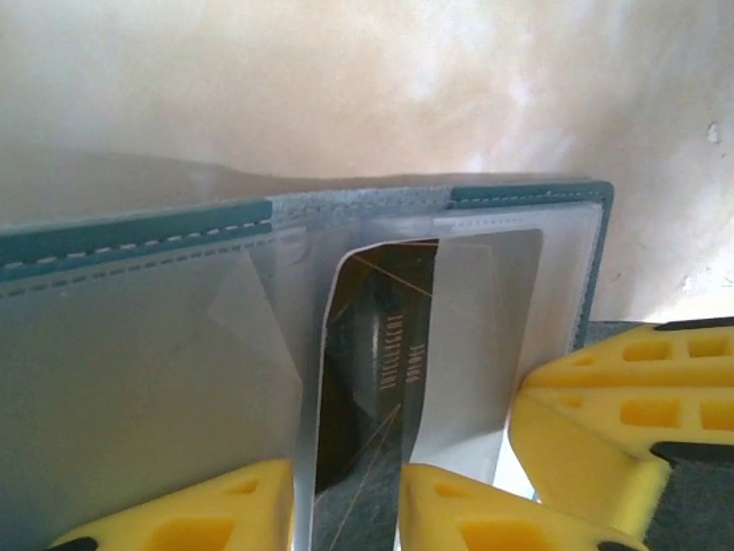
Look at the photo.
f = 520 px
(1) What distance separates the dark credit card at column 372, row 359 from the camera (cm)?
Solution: 9.1
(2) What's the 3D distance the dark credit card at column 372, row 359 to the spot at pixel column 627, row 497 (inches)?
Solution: 1.9
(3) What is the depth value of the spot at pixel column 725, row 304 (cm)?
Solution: 22.7
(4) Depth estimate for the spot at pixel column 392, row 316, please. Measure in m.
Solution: 0.091
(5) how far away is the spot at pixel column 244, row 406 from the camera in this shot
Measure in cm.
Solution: 8.4
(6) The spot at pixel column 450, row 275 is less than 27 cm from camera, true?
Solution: yes
